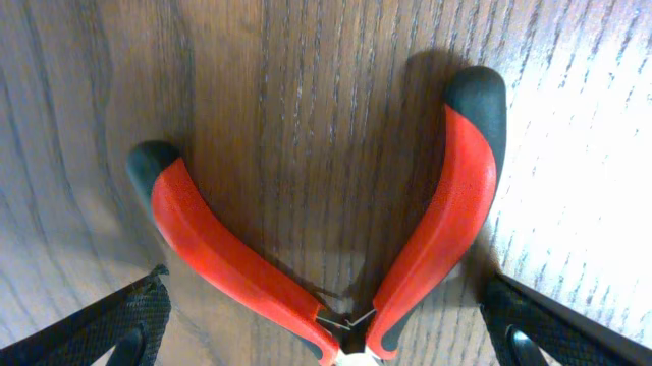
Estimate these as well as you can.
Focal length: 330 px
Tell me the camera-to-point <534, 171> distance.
7.8 cm.
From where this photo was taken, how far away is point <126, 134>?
8.7 cm.
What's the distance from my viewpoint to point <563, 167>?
7.7 cm.
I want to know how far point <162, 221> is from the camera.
8.3 cm.
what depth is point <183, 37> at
7.5 cm.
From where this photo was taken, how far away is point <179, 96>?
8.1 cm.
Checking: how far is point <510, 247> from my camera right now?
8.8 cm.
